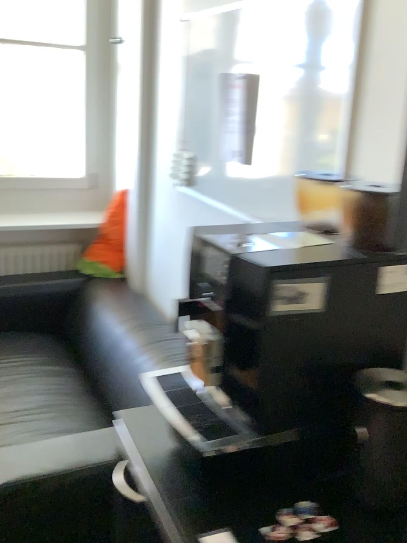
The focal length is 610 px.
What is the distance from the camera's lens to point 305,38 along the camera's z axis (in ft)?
5.03

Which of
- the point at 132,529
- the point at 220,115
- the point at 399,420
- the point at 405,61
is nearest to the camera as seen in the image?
the point at 399,420

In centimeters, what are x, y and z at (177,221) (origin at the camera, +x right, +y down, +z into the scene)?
(-11, -21, 249)

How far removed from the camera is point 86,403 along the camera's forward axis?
2.48 metres

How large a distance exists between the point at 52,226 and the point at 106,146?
0.59 metres

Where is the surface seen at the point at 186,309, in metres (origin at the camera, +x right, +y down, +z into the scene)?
(-0.03, 0.07, 1.17)

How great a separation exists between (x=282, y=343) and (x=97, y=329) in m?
1.66

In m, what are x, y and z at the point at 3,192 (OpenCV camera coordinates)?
(-1.11, -0.44, 3.41)

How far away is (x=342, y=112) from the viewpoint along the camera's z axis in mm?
1439

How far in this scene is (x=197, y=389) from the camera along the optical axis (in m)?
1.20

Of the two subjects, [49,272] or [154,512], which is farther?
[49,272]

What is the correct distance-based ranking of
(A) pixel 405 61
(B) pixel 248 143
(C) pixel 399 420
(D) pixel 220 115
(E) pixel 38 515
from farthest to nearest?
1. (D) pixel 220 115
2. (B) pixel 248 143
3. (E) pixel 38 515
4. (A) pixel 405 61
5. (C) pixel 399 420

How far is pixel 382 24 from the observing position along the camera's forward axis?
1292 millimetres

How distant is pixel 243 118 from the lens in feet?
6.18

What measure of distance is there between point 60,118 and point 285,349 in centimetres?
274

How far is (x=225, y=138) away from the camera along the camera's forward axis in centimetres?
200

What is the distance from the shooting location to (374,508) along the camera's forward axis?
1.11m

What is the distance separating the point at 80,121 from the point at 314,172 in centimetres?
229

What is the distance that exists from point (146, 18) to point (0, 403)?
69.2 inches

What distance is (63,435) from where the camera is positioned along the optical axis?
74.3 inches

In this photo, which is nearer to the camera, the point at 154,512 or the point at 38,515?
the point at 154,512

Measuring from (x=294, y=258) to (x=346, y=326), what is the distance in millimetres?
156

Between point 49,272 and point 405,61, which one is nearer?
point 405,61
